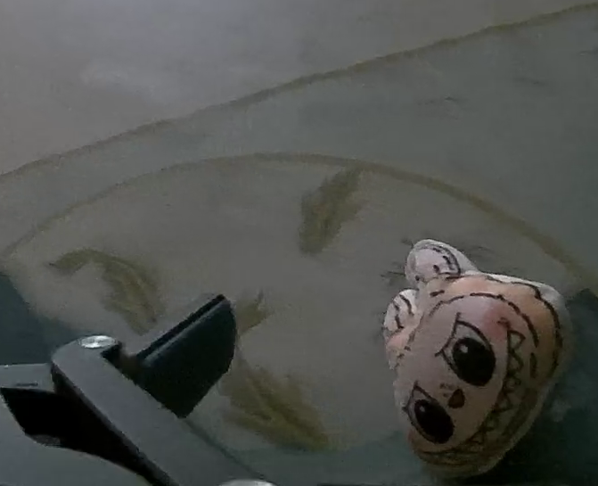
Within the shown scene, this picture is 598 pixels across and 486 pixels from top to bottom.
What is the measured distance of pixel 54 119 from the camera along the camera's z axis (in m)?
0.25

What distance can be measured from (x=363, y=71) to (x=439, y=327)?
12.4 cm

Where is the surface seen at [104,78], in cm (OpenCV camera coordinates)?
(-7.9, -6.2, 25.5)

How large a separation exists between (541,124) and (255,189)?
3.77 inches

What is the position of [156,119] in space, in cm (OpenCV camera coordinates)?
(-5.3, -4.3, 23.7)

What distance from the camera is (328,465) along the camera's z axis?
0.530ft

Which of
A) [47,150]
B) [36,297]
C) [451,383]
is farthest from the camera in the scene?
[47,150]

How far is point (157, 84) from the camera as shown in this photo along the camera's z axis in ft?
0.81

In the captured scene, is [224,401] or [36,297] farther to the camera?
[36,297]

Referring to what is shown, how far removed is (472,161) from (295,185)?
0.06 meters

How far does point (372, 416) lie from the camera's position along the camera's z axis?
0.546 ft

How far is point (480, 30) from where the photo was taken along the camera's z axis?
23.6 cm

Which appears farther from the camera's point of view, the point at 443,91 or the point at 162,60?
the point at 162,60

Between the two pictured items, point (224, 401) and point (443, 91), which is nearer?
point (224, 401)

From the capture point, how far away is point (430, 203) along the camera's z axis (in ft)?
0.65

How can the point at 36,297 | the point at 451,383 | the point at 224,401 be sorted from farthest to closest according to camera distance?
the point at 36,297 → the point at 224,401 → the point at 451,383

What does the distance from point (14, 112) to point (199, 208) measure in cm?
10.3

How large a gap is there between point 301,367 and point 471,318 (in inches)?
2.26

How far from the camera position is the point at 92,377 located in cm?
9.1

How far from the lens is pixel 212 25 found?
261 millimetres

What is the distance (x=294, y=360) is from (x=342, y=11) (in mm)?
145

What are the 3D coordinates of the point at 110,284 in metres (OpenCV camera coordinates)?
(-0.058, 0.014, 0.202)

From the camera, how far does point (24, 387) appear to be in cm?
9.0
